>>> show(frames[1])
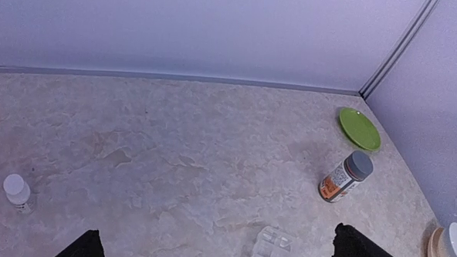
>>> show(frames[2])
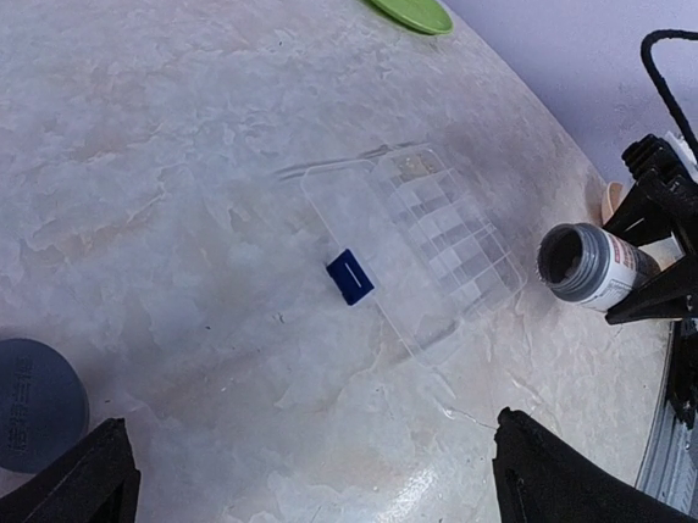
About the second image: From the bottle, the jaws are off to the left as seen in the photo.
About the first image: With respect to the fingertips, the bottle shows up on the left side of the frame.
